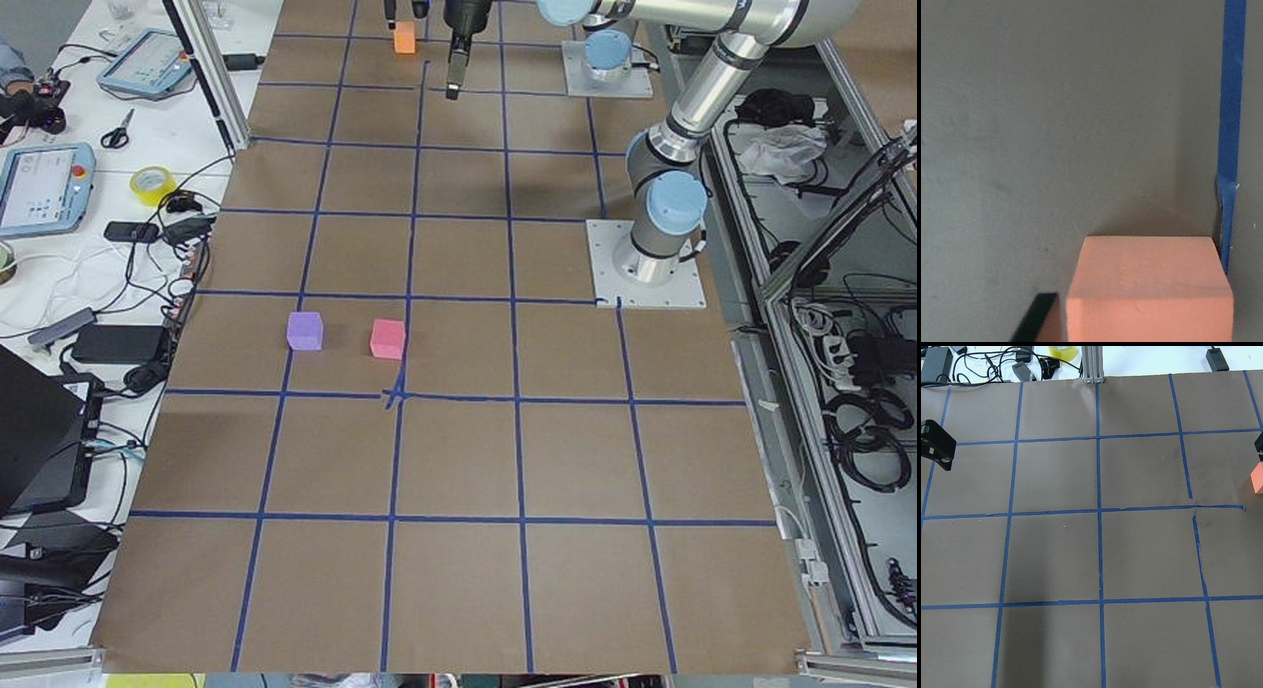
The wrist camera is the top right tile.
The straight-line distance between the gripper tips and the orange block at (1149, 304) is 0.017 metres.
